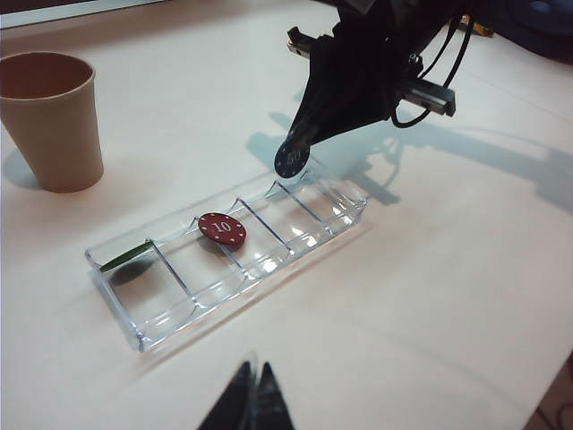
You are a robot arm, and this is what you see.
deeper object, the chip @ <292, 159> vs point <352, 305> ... chip @ <292, 159>
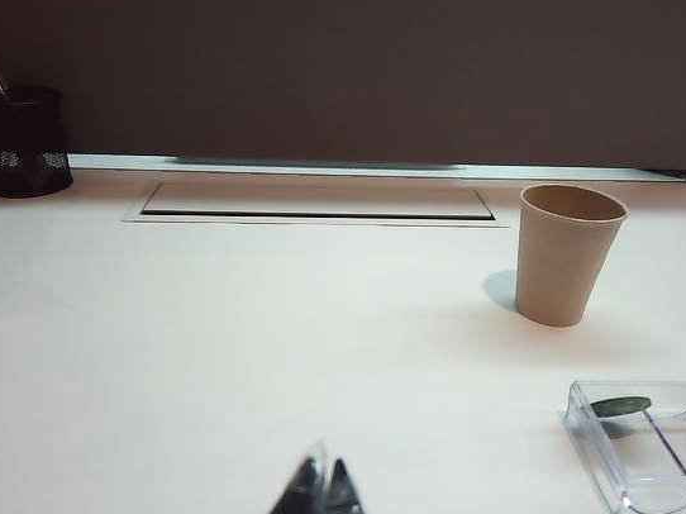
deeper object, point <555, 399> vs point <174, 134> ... point <174, 134>
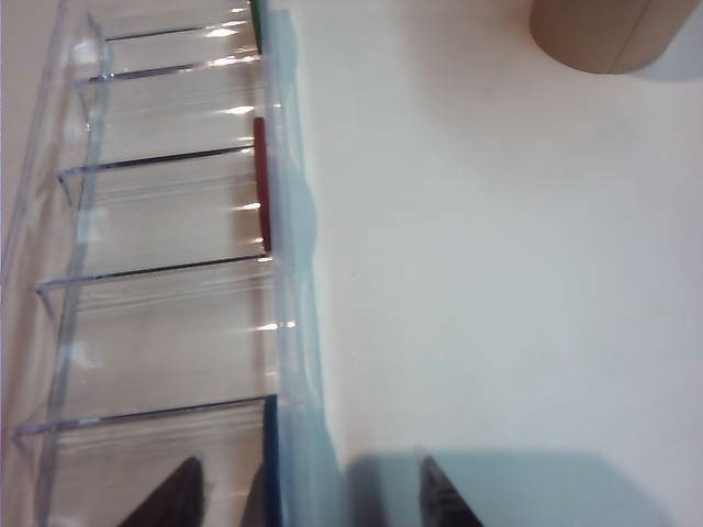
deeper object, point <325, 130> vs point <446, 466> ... point <325, 130>
